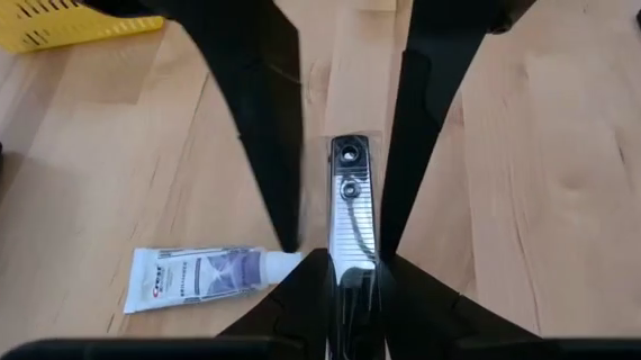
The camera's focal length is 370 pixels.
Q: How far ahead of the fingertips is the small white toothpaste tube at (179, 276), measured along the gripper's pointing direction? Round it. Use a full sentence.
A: Only counting the approach direction, the small white toothpaste tube at (179, 276) is forward of the fingertip plane by 7cm.
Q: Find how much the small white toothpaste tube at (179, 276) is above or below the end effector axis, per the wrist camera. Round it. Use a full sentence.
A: In the wrist view, the vertical jog that puts the tool tip in line with the small white toothpaste tube at (179, 276) is 4cm down.
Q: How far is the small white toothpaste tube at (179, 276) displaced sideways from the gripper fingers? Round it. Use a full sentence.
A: The side-to-side move that centers the gripper on the small white toothpaste tube at (179, 276) is 9cm to the left.
